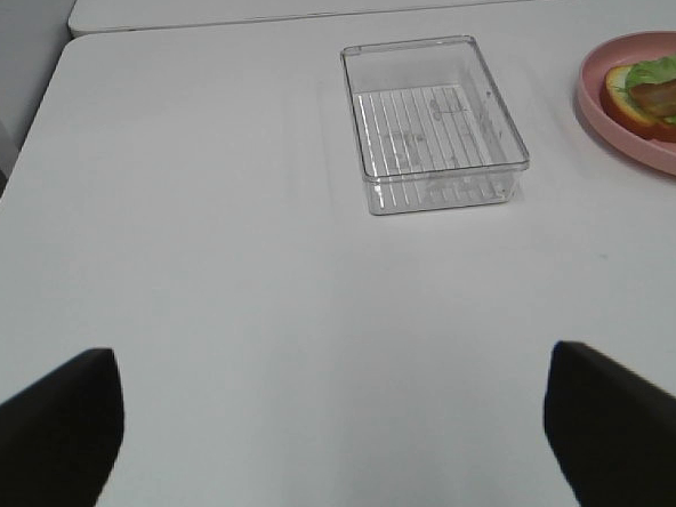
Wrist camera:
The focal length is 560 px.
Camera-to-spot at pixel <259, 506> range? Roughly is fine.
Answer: 34 cm
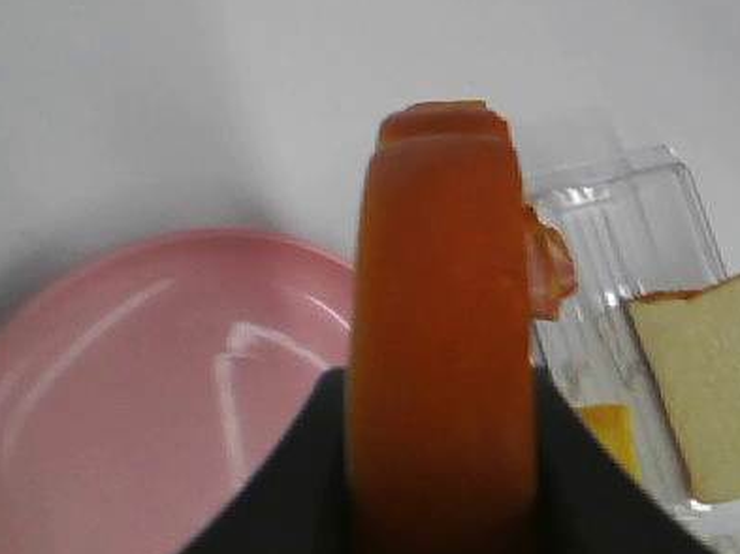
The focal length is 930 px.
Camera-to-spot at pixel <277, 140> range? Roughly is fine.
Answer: 41 cm
